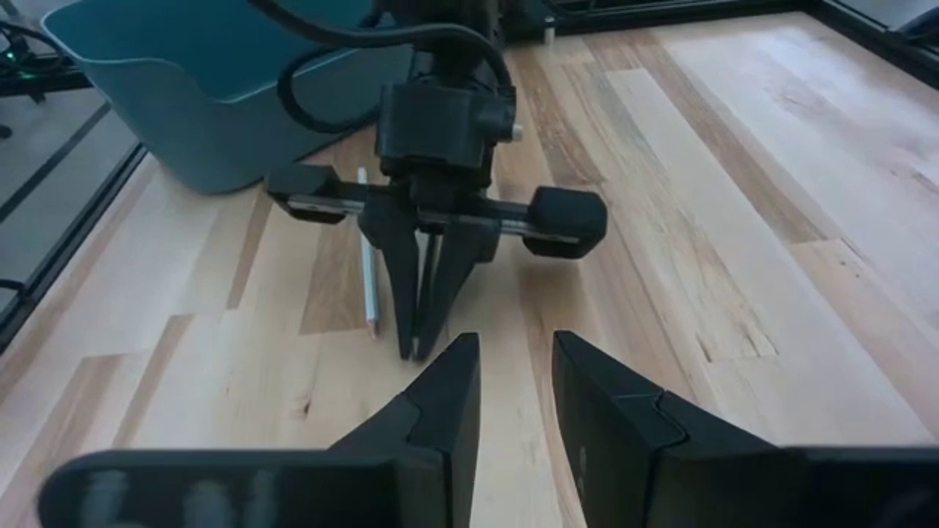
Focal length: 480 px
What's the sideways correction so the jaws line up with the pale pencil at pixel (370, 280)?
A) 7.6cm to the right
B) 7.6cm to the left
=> B
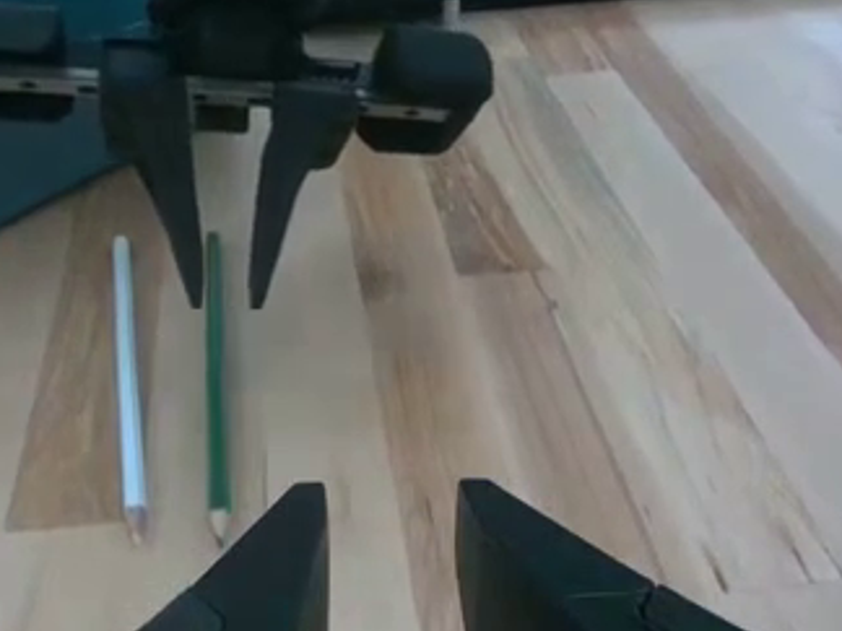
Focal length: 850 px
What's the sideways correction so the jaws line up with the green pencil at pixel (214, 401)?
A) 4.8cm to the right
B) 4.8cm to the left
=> B
